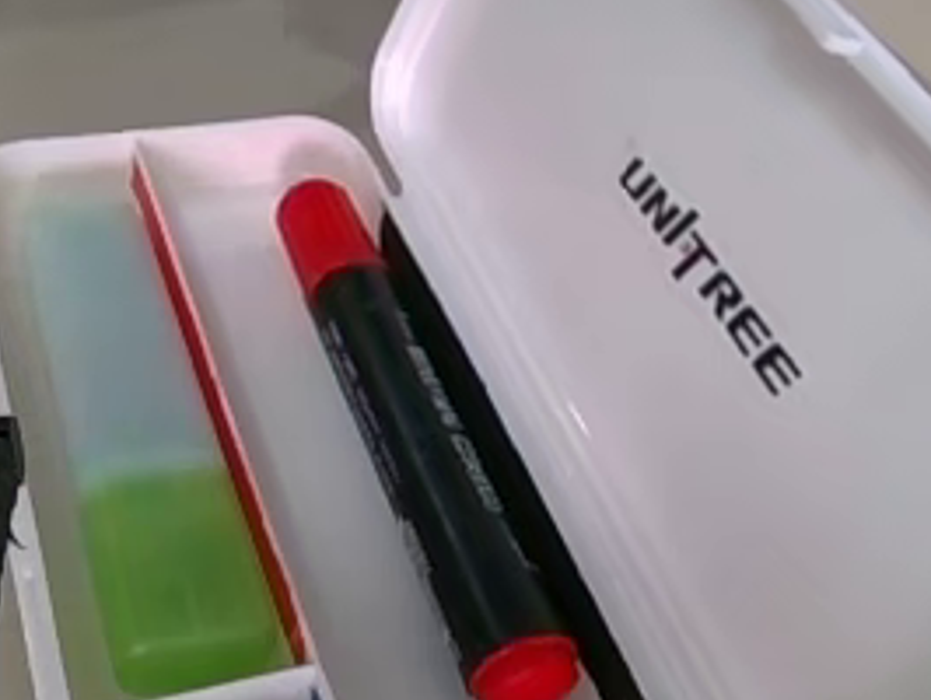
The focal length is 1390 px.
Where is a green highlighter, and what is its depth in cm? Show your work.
Position in the image: (187, 617)
Opposite edges: (69, 456), (208, 422)
Size in the image = √((208 - 69)² + (456 - 422)²) = 143 px
Physical size ≈ 2.5 cm
Depth = focal length · physical size / size in the image = 1390 · 2.5 / 143 = 24.3 cm
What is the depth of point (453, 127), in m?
0.300
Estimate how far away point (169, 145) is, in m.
0.302
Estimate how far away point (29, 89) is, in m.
0.347
